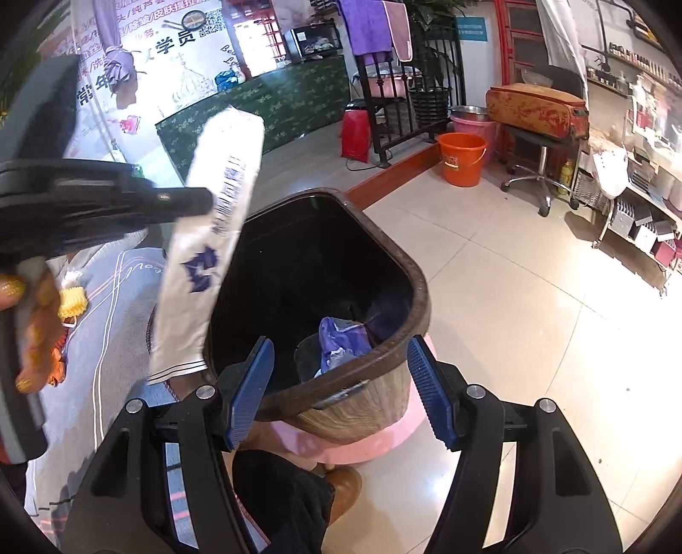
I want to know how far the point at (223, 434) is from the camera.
6.0 centimetres.
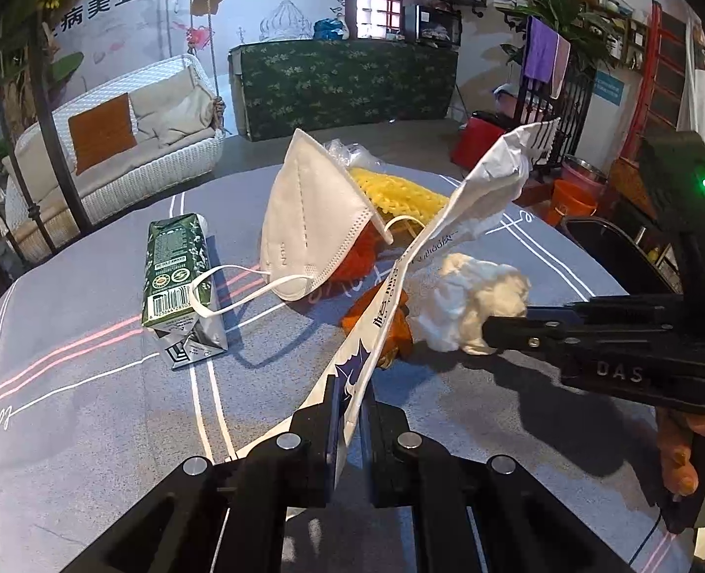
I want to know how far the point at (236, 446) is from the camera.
13.3 centimetres.
